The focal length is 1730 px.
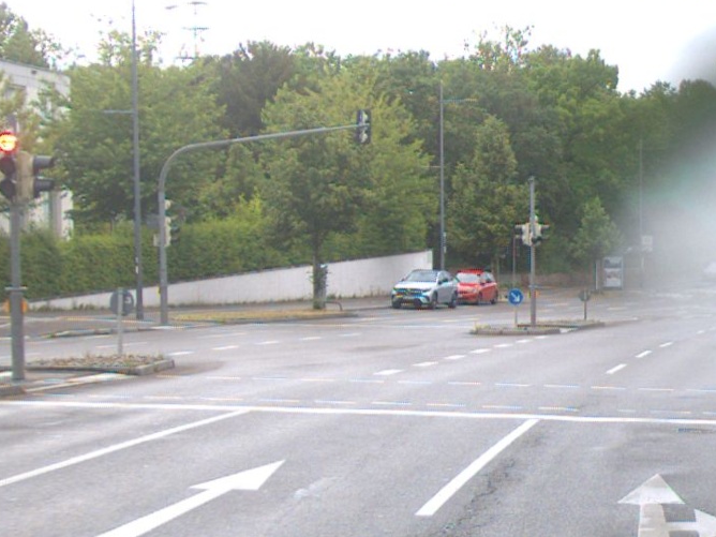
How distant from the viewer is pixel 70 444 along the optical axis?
16.3 metres

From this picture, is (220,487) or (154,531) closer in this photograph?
(154,531)

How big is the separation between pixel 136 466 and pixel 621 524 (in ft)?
15.9

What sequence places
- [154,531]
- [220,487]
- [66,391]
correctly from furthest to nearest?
[66,391] → [220,487] → [154,531]

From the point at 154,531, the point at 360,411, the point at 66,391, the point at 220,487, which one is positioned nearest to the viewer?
the point at 154,531

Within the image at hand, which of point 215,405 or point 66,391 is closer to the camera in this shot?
point 215,405

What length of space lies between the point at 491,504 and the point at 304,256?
67962 millimetres

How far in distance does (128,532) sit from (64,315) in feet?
163

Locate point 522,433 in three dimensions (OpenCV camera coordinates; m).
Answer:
(1.69, 1.64, 17.92)

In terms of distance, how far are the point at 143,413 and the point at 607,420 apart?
5.20 metres

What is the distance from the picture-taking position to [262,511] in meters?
11.6

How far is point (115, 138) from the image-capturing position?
6789 centimetres

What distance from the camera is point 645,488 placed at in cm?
1316

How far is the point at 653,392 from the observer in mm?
24417

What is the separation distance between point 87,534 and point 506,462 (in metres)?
5.22

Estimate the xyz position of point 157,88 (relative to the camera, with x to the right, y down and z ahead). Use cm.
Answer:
(-764, -663, 6915)

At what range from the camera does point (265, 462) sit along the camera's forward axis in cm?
1495

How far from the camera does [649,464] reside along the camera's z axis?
1506cm

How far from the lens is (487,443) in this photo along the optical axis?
16.7 meters

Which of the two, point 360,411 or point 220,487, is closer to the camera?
point 220,487

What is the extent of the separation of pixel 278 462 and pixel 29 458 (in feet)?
6.88

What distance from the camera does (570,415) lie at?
67.0ft

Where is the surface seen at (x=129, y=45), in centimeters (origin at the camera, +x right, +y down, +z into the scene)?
(-852, -801, 6765)
